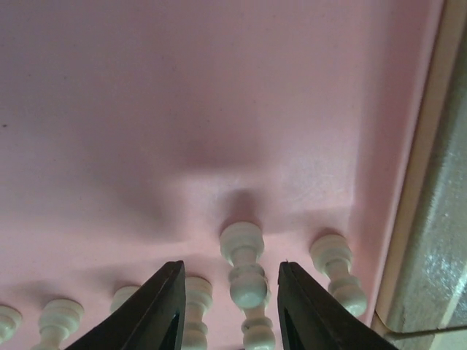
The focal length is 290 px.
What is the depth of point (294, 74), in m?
0.079
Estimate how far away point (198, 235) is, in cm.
10.5
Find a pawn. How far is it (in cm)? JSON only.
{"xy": [331, 254], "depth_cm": 10.4}
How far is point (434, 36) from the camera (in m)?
0.064
